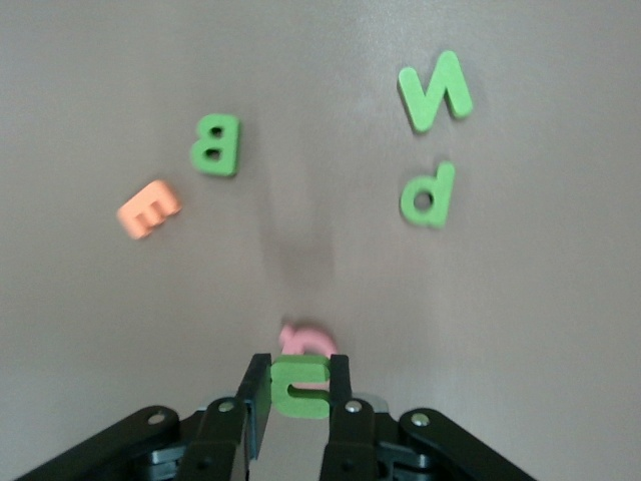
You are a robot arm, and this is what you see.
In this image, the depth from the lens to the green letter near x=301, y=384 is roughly 151 millimeters.
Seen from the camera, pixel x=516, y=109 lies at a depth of 195 millimeters.
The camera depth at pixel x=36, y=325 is 246 millimeters.
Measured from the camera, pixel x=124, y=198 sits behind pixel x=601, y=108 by 37 millimeters.
